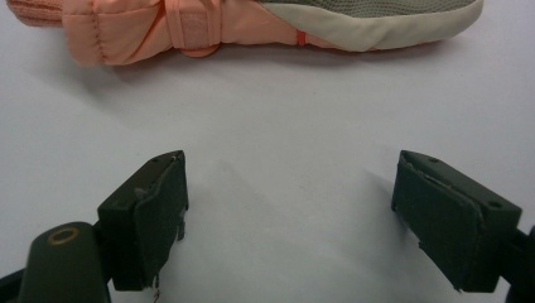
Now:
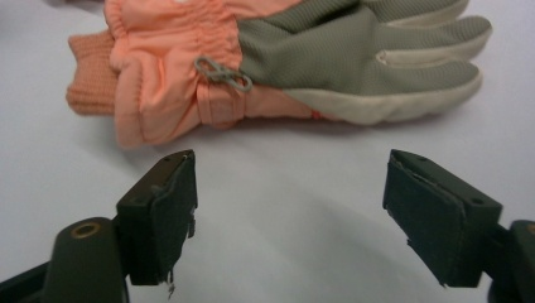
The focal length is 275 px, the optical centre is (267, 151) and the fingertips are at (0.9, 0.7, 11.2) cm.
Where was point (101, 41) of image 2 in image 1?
out of view
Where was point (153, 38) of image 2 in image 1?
out of view
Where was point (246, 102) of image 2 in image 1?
[223, 16]
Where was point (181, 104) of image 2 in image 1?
[145, 8]
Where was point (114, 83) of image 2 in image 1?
out of view
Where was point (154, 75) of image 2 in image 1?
out of view
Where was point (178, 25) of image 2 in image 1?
out of view
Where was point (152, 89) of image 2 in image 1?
out of view
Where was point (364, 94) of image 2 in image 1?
[354, 11]
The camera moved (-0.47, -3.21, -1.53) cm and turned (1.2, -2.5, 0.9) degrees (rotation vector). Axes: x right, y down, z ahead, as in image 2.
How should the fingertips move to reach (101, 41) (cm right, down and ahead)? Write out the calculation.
Same point in image 1: out of view, so can't triangulate
Depth ≈ 14.3 cm
Right of the camera = (x - centre x) × depth / focal length = (101 - 267) × 14.3 / 275 = -8.6 cm
Down from the camera = (y - centre y) × depth / focal length = (41 - 151) × 14.3 / 275 = -5.7 cm
Offset = (right, down, depth) - fingertips = (-8.6, -5.7, 14.3) - (0.9, 0.7, 11.2) = (-9.5, -6.4, 3.1) cm
If I closed now, would that point be between the fingertips? no
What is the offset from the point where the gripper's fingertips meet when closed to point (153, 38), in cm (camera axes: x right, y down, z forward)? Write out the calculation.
Same point in image 1: out of view, so can't triangulate
Depth ≈ 13.5 cm
Right of the camera = (x - centre x) × depth / focal length = (153 - 267) × 13.5 / 275 = -5.6 cm
Down from the camera = (y - centre y) × depth / focal length = (38 - 151) × 13.5 / 275 = -5.5 cm
Offset = (right, down, depth) - fingertips = (-5.6, -5.5, 13.5) - (0.9, 0.7, 11.2) = (-6.5, -6.2, 2.3) cm
If I closed now, would that point be between the fingertips? no
